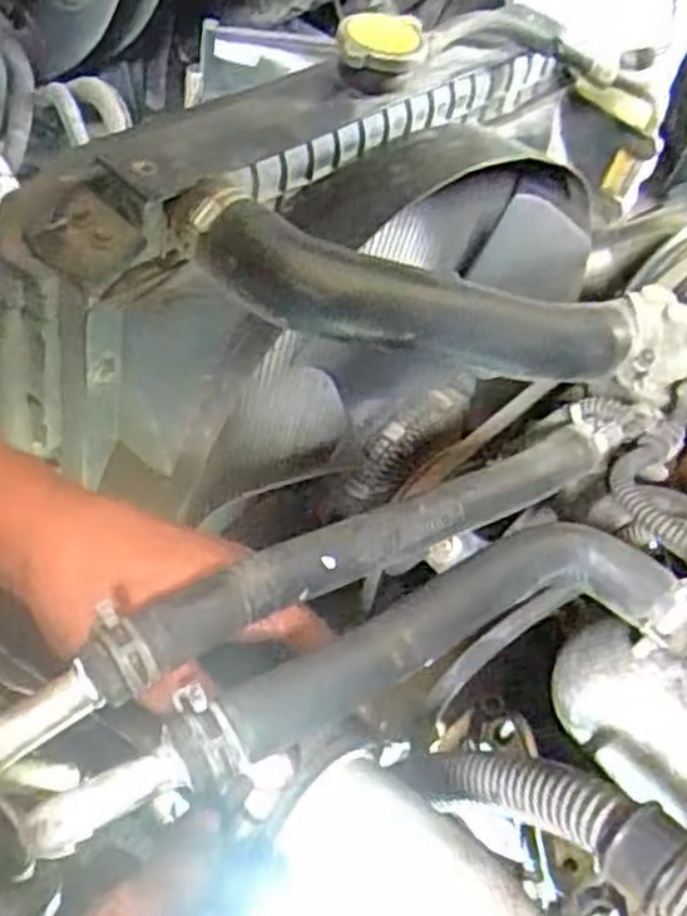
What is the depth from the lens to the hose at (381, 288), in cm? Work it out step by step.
Edges: (190, 227), (627, 357)
Physical size parallel to the image plane ≈ 25.0 cm
Apparent size = √((627 − 190)² + (357 − 227)²) = 456 px
Focal length ≈ 910 px
Depth = focal length × physical size / apparent size = 910 × 25.0 / 456 = 49.9 cm
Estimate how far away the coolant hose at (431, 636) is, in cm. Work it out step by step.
Edges: (175, 747), (664, 567)
Physical size parallel to the image plane ≈ 19.7 cm
Apparent size = √((664 − 175)² + (747 − 567)²) = 521 px
Depth = focal length × physical size / apparent size = 910 × 19.7 / 521 = 34.4 cm
